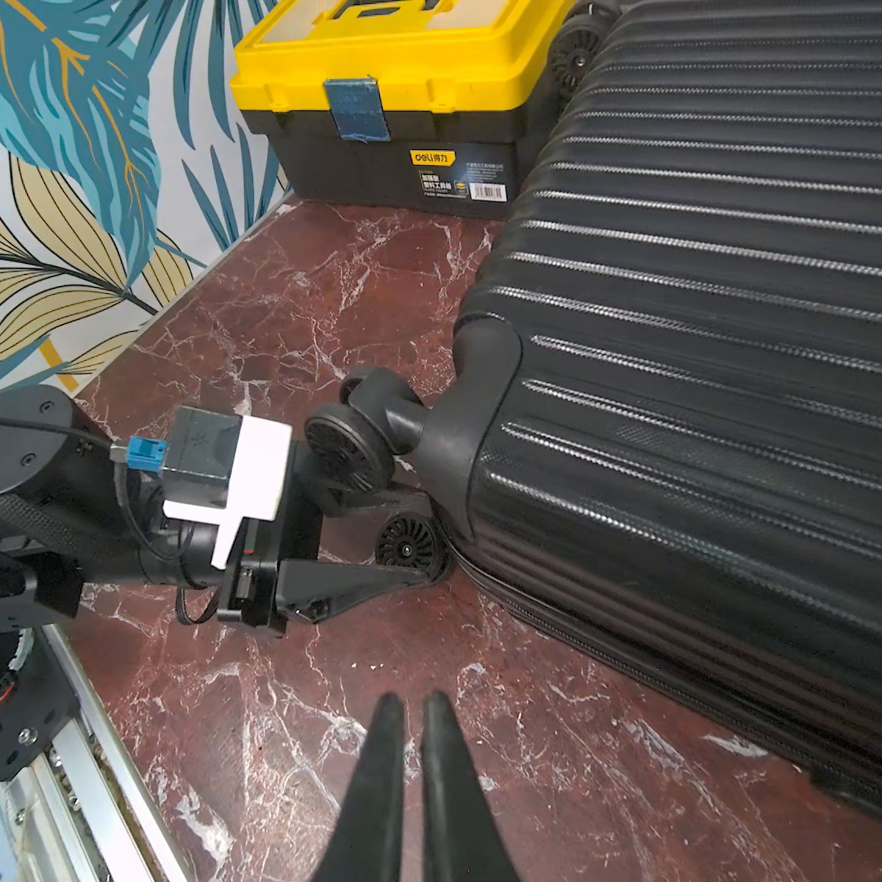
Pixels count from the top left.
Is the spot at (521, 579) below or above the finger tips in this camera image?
above
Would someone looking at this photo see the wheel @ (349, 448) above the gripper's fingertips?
yes
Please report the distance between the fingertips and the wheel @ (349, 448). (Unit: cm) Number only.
16.0
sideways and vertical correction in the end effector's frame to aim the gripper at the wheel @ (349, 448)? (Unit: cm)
left: 3.2, down: 2.7
